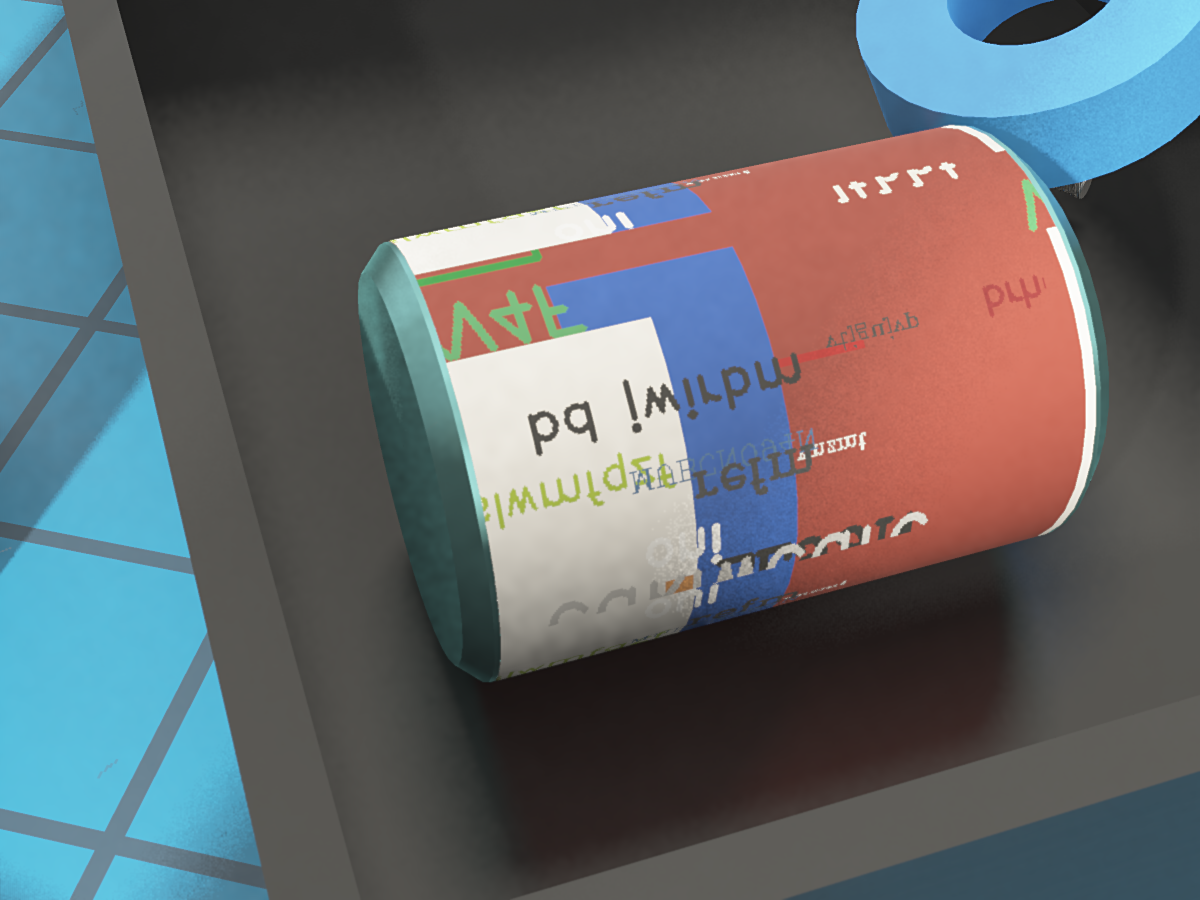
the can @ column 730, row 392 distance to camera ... 26.4 cm.
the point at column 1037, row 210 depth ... 28.1 cm.
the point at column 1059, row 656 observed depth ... 30.9 cm.
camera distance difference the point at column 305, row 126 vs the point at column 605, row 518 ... 16.0 cm.
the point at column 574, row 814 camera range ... 28.6 cm.
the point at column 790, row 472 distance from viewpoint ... 26.8 cm.
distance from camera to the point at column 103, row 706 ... 30.5 cm.
